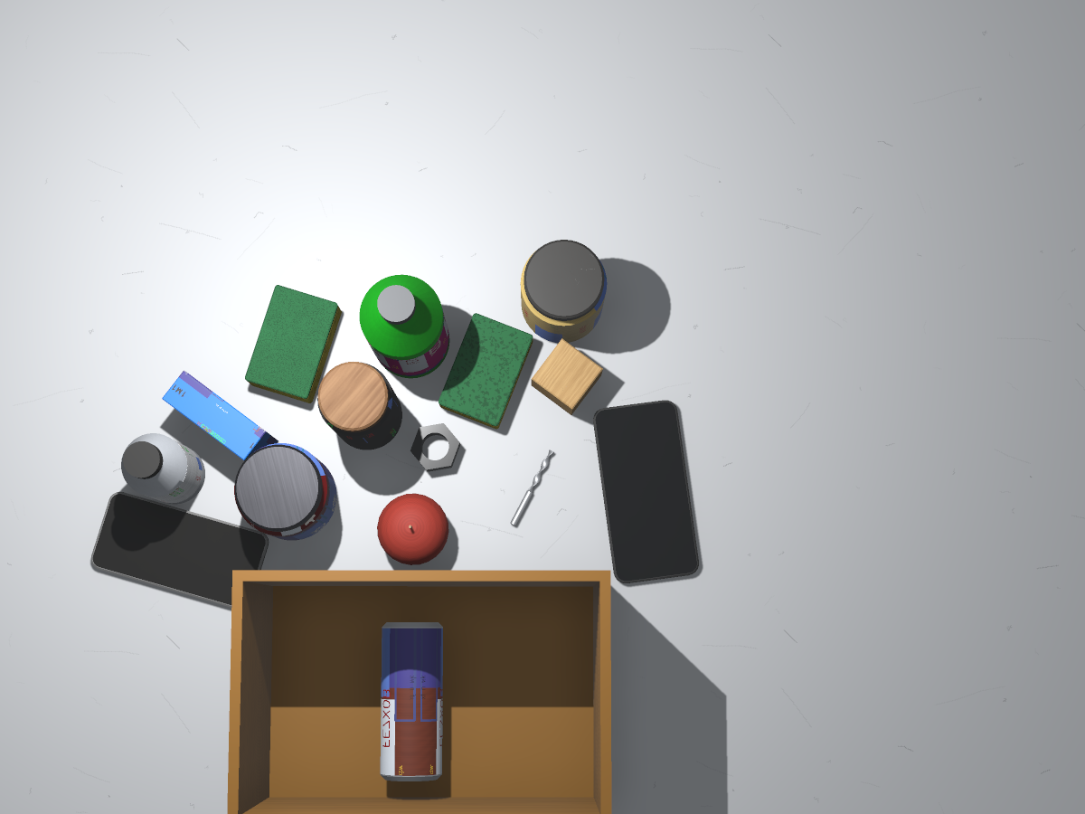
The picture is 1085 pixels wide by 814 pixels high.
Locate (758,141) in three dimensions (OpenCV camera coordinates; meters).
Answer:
(0.198, -0.243, 1.637)

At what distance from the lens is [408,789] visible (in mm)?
1559

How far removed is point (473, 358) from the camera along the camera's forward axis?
1583 millimetres

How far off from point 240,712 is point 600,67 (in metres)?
0.67

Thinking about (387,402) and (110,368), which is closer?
(387,402)

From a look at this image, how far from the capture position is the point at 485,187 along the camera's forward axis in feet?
5.35

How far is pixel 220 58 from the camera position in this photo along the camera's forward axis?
1644 millimetres

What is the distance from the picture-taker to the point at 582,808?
1462 mm

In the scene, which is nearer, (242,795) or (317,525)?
(242,795)

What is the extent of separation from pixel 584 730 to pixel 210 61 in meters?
0.70

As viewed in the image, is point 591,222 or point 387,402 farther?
point 591,222

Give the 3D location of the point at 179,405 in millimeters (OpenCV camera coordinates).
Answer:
(-310, -1, 1525)

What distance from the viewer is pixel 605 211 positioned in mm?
1628

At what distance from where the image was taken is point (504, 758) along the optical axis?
1563mm

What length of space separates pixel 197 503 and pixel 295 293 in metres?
0.21

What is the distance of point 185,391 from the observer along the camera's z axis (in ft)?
5.01

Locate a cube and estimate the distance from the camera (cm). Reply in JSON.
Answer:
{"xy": [566, 376], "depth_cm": 156.3}

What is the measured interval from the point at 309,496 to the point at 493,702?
0.25 metres
